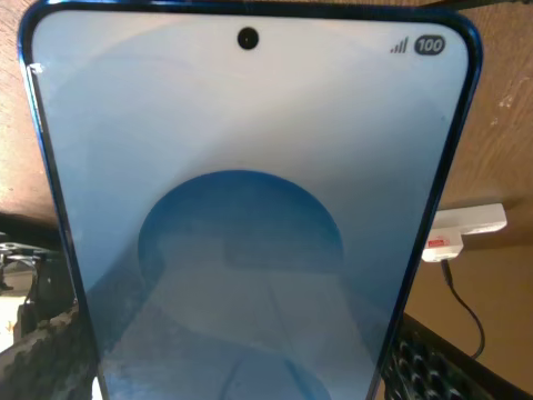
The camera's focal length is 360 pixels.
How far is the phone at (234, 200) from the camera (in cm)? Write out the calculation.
Actual span ≈ 7.7 cm
Endpoints: (54, 200), (438, 200)
Span in the image = 438 - 54 = 384 px
Distance from the camera = focal length * actual span / span in the image = 360 * 7.7 / 384 = 7.2 cm
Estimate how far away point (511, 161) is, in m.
0.322
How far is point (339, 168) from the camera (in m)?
0.069
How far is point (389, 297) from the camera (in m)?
0.081
